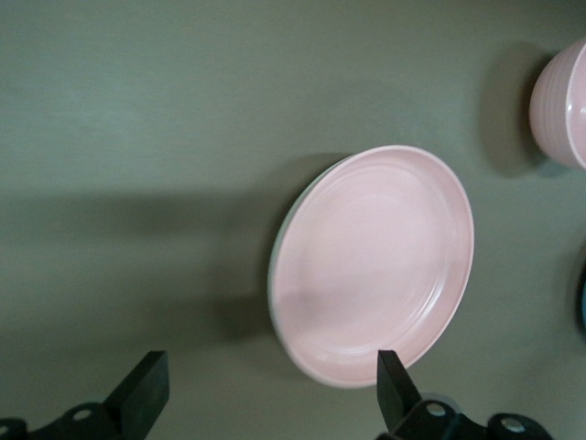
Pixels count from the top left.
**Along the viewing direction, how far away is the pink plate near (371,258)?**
0.303 metres

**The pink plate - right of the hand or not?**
yes

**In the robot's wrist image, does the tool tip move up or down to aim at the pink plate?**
up

